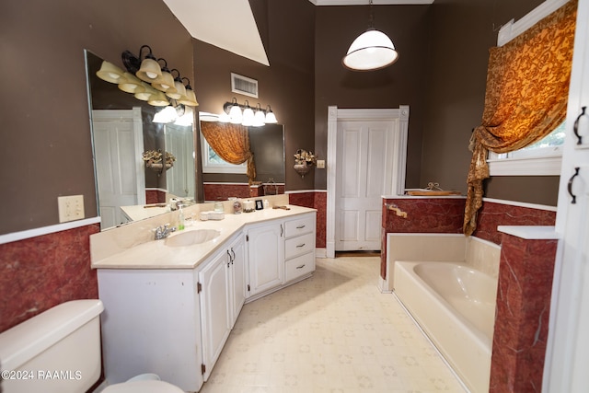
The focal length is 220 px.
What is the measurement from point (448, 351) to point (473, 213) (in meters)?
1.26

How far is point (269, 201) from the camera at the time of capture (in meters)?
2.88

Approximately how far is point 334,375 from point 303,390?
0.76 feet

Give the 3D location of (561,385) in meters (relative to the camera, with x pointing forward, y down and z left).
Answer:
(0.96, 0.82, -1.16)

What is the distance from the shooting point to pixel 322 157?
3326 mm

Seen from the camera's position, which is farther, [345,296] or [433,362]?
[345,296]

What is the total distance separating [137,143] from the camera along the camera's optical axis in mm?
1484

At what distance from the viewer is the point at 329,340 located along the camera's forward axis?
68.3 inches

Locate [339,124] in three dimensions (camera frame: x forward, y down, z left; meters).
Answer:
(3.36, -1.09, -0.68)

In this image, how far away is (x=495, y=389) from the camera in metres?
1.11

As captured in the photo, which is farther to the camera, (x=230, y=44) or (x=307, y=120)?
(x=307, y=120)

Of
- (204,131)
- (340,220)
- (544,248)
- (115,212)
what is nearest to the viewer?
(544,248)

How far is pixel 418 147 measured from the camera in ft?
10.6

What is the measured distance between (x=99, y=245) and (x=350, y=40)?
3.66 meters

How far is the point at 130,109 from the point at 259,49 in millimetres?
1596

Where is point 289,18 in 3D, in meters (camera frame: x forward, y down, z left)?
(2.91, -2.33, 0.07)

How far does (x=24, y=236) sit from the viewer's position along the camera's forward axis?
0.90 metres

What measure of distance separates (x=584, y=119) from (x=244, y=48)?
2.65 m

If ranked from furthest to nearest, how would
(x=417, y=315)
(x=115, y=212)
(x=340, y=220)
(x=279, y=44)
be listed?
(x=340, y=220)
(x=279, y=44)
(x=417, y=315)
(x=115, y=212)

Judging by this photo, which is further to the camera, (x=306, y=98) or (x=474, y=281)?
(x=306, y=98)

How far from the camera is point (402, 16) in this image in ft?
10.0

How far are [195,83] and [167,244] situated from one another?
1595 millimetres

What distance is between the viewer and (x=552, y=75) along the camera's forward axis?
1.44 meters
